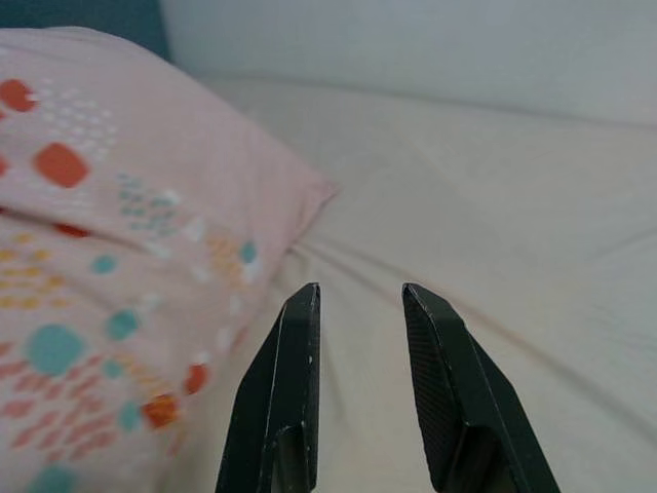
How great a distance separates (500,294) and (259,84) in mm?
681

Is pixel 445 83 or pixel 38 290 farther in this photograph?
pixel 445 83

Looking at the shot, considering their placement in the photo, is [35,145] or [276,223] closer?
[35,145]

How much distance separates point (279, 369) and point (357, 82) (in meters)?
0.905

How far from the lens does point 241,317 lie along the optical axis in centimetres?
42.7

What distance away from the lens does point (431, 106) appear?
0.870 m

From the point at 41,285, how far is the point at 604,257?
0.625 m

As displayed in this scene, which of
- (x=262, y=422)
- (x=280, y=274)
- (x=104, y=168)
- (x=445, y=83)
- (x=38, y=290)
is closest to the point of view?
(x=262, y=422)

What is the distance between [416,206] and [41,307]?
0.485 m

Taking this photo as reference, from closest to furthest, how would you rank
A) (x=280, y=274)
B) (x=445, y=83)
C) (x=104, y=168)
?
(x=104, y=168), (x=280, y=274), (x=445, y=83)

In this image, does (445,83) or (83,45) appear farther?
(445,83)

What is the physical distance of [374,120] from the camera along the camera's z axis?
32.03 inches

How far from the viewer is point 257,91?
0.883 m

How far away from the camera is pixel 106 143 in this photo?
34.5cm

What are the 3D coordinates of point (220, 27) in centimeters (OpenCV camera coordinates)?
(-22.9, -44.9, 86.8)

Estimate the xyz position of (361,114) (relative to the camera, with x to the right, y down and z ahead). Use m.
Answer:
(0.065, -0.253, 0.827)

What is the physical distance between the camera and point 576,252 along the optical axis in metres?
0.559

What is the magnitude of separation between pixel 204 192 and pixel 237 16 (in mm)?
599

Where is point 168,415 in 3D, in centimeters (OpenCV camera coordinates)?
(-11.7, 12.7, 30.1)

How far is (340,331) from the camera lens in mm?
456

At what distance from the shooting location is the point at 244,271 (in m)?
0.445

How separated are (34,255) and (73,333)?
58 millimetres

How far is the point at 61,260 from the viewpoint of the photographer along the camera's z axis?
0.279m
